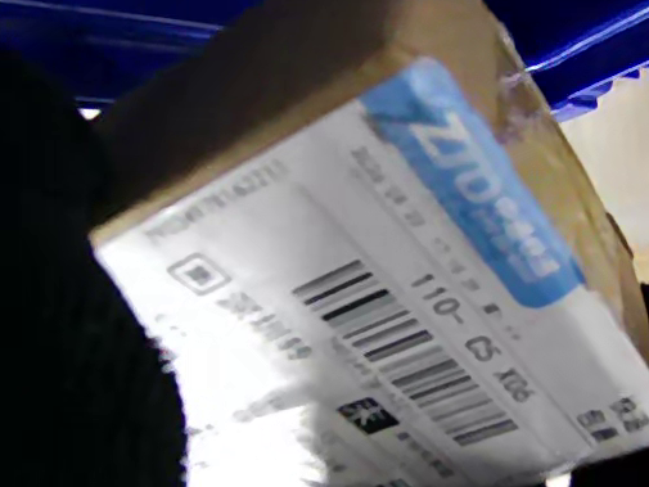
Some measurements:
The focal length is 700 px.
Distance, pixel (x=55, y=202) to the package at pixel (x=370, y=285)?
37 millimeters or so.
Distance, pixel (x=645, y=395) to pixel (x=530, y=445)?
20 millimeters or so.
Distance, pixel (x=216, y=395) to pixel (x=414, y=429)?
30 millimeters or so.
Distance, pixel (x=273, y=303) to pixel (x=542, y=19)?
178 millimeters or so.
Identify whichever of pixel (x=542, y=19) and pixel (x=645, y=395) lies farther from the camera.
Pixel (x=542, y=19) is the more distant one.
